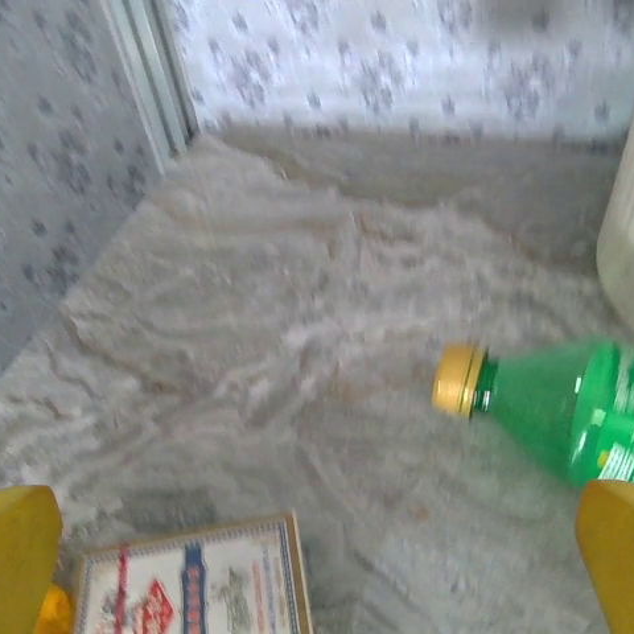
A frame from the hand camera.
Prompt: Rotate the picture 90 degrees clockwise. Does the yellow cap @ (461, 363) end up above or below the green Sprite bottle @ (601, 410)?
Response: Above

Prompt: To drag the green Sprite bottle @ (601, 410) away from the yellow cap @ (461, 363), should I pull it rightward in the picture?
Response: Yes

